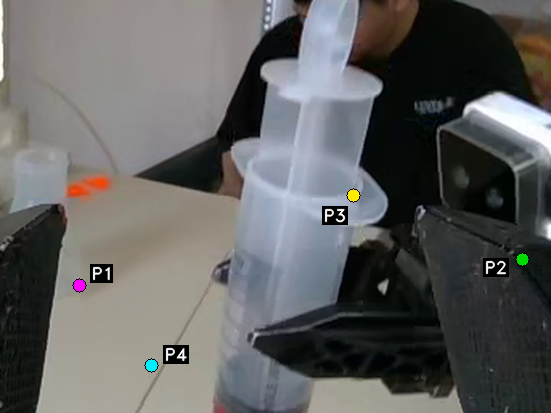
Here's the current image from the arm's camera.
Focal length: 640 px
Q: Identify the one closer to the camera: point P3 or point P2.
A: Point P2.
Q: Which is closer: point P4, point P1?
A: Point P4.
